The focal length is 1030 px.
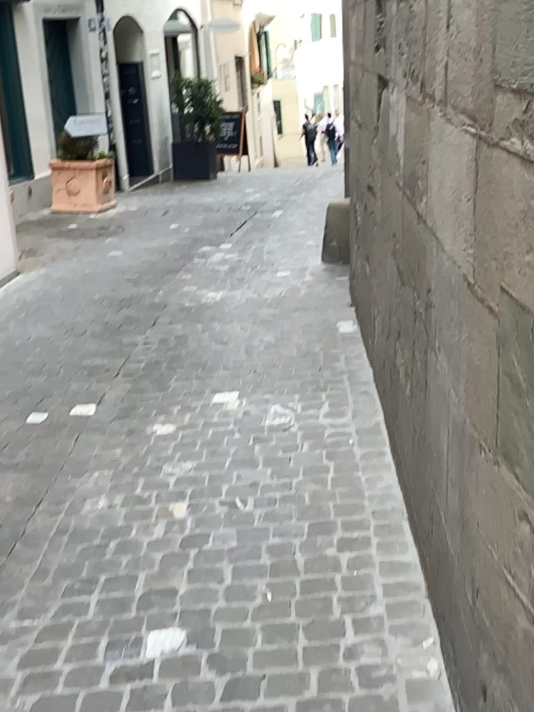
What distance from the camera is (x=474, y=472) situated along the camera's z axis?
214 centimetres

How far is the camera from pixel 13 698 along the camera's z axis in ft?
8.37

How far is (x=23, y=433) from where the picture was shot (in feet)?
14.2

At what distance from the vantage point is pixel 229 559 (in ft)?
10.3

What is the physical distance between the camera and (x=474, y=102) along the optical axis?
200 centimetres

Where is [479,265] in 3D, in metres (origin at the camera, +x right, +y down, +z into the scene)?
(0.42, -0.18, 1.99)

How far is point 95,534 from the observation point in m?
3.37

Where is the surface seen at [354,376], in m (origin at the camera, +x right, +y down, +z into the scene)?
(0.41, 0.09, 4.81)

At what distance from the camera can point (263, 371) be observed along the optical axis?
16.3 ft

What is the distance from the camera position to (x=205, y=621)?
9.19 feet

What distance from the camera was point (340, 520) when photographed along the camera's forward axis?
330 centimetres
